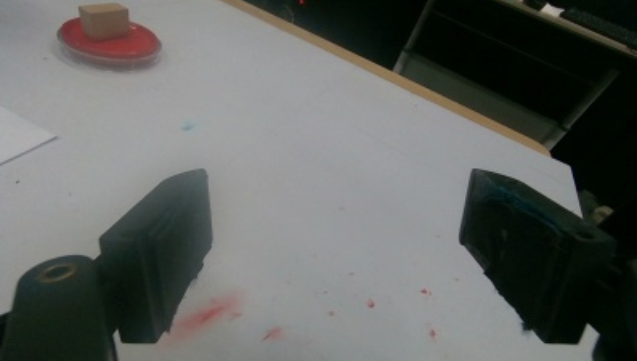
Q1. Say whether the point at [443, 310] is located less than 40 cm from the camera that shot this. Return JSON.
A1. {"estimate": true}

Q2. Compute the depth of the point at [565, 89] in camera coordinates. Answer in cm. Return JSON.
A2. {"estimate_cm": 145.2}

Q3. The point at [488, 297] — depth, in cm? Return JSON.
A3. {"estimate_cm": 22.5}

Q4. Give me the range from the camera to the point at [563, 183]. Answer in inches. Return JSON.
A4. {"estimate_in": 15.0}

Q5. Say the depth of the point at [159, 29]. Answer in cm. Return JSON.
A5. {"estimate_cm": 36.7}

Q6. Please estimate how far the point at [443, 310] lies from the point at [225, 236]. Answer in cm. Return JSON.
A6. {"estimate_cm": 13.5}

